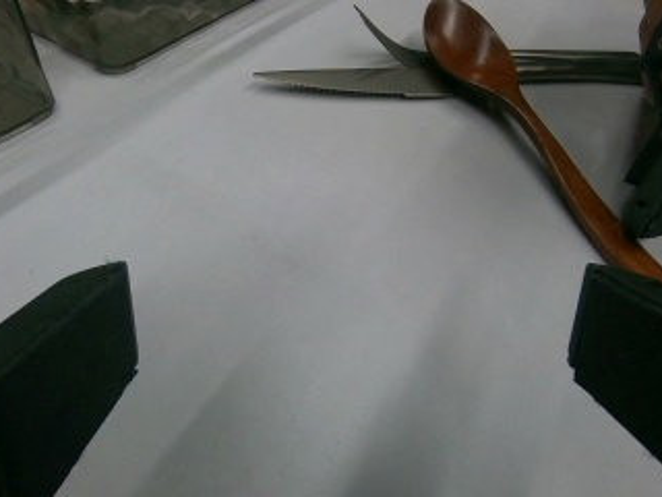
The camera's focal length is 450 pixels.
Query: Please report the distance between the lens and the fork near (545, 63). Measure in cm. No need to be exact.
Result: 25 cm
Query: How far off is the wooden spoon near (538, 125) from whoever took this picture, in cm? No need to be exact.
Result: 20 cm
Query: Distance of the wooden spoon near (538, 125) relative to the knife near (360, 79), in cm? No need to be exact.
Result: 8 cm
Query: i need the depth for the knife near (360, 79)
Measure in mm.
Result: 216 mm
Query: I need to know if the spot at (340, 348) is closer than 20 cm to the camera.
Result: yes
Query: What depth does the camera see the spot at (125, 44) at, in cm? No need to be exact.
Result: 19 cm
